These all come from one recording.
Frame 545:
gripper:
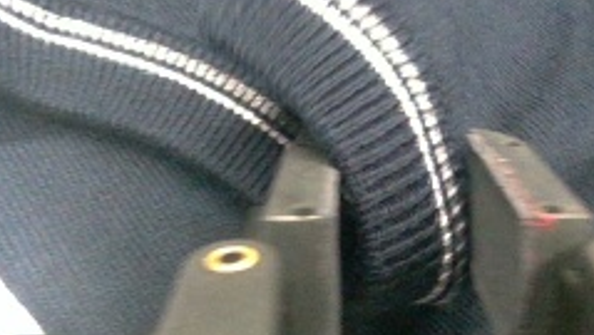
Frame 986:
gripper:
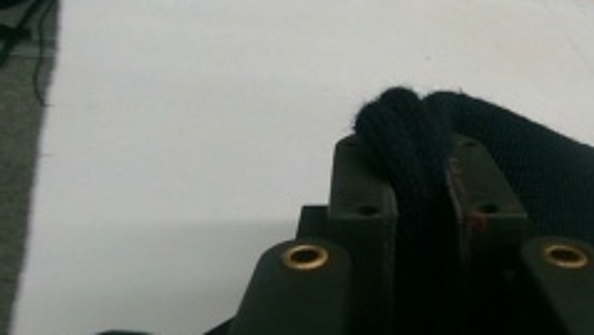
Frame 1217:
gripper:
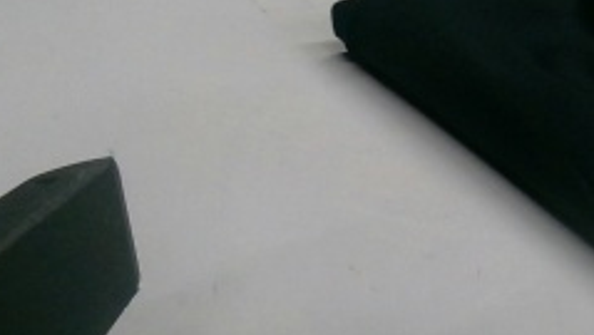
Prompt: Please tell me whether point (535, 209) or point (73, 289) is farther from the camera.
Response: Point (535, 209).

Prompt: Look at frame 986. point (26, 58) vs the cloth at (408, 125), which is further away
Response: Point (26, 58).

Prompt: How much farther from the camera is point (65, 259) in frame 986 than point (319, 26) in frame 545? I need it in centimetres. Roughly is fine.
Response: 7 centimeters.

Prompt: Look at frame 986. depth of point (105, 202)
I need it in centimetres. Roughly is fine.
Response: 19 centimeters.

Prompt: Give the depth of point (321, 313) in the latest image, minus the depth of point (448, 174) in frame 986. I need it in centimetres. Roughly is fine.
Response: 6 centimeters.

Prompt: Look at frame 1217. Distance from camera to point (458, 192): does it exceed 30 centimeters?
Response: No.

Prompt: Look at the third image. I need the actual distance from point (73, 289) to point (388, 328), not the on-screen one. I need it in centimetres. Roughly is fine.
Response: 10 centimeters.

